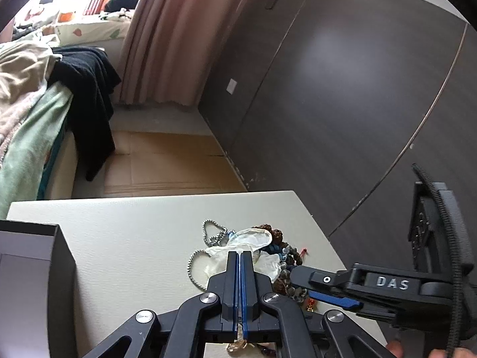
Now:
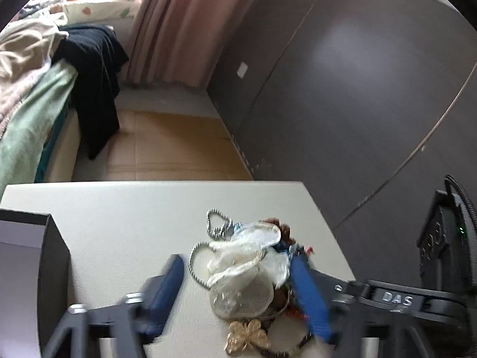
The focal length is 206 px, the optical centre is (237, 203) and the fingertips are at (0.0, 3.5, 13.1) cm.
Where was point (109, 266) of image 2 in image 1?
[112, 275]
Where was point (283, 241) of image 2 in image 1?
[275, 245]
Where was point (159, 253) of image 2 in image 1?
[158, 261]
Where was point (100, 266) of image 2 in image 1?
[104, 275]
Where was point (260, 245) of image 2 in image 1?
[252, 248]
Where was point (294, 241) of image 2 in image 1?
[287, 244]
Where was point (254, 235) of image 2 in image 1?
[247, 240]
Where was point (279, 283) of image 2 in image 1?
[272, 279]
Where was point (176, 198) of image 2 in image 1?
[173, 210]
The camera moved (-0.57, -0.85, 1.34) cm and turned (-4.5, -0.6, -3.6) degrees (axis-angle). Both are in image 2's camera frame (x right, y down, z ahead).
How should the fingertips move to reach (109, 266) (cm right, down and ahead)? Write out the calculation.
Match in image 1: (112, 275)
Lens distortion: large, but it has little effect on this depth
With the camera's turn undone = (112, 275) rotated by (4.5, 0.6, 3.6) degrees = (114, 249)
Parallax in y = 249 - 266 = -17 px
Pixels from centre = 249 - 203 = 46 px
Depth = (focal length * move down - pixels from centre * move ahead) / parallax = (206 * (-0.85) - 46 * 1.34) / (-17) = (-175.1 - 61.64) / (-17) = -236.74 / (-17) = 13.9 cm
Right of the camera ≈ -10.5 cm
Down from the camera ≈ 5.2 cm
Offset = (right, down, depth) - fingertips = (-10.5, 5.2, 13.9) - (0.0, 3.5, 13.1) = (-10.5, 1.7, 0.8) cm
Would the fingertips close on that exact spot? no
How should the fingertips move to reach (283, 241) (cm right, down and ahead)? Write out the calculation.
Match in image 1: (275, 245)
Lens distortion: small
With the camera's turn undone = (275, 245) rotated by (4.5, 0.6, 3.6) degrees = (275, 231)
Parallax in y = 231 - 241 = -10 px
Pixels from centre = 231 - 203 = 28 px
Depth = (focal length * move down - pixels from centre * move ahead) / parallax = (206 * (-0.85) - 28 * 1.34) / (-10) = (-175.1 - 37.52) / (-10) = -212.62 / (-10) = 21.3 cm
Right of the camera = (x - centre x) * depth / focal length = (283 - 237) * 21.3 / 206 = 4.8 cm
Down from the camera = (y - centre y) * depth / focal length = (241 - 203) * 21.3 / 206 = 3.9 cm
Offset = (right, down, depth) - fingertips = (4.8, 3.9, 21.3) - (0.0, 3.5, 13.1) = (4.8, 0.4, 8.2) cm
Would the fingertips close on that exact spot? no
